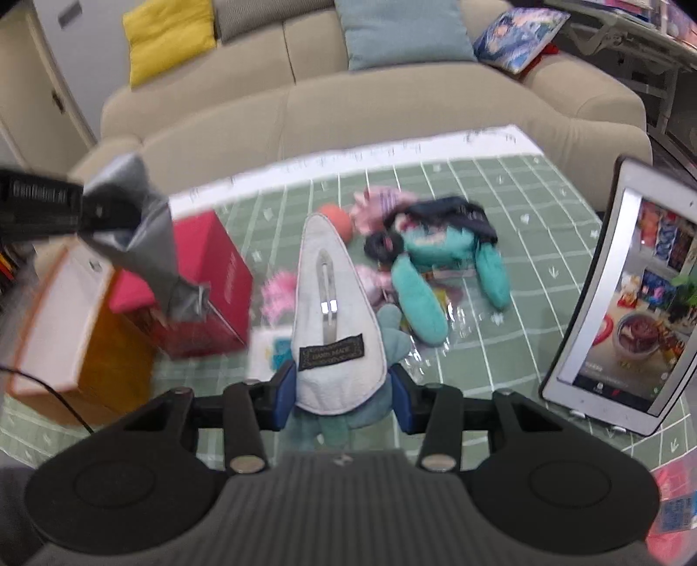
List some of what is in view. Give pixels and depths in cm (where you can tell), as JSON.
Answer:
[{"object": "orange ball", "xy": [337, 220]}, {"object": "lit tablet", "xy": [623, 296], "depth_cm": 18.2}, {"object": "grey cloth", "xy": [144, 235], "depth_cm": 17.9}, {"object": "red box", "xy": [214, 270], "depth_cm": 32.0}, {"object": "teal plush doll", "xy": [440, 247], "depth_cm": 35.1}]

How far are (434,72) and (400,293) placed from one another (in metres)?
0.86

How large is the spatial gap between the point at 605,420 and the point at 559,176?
0.42 metres

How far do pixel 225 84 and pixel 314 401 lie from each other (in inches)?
53.48

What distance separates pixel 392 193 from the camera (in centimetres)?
39.3

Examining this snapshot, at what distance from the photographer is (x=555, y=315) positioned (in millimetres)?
311

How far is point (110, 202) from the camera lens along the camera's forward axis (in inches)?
6.16

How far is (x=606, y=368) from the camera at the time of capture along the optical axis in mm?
204

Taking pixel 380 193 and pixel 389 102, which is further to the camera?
pixel 389 102

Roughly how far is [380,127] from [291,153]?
0.20m

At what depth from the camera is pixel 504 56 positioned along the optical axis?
0.75 meters

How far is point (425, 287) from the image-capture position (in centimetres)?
30.4

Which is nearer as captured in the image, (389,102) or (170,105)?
(389,102)

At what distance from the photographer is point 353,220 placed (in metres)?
0.46

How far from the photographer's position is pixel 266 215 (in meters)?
0.52

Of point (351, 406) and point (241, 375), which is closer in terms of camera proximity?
point (351, 406)

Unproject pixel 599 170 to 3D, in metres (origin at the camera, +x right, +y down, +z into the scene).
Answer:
(0.665, -0.321, 0.614)

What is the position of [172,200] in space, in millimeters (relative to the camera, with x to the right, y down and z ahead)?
(-396, -215, 652)
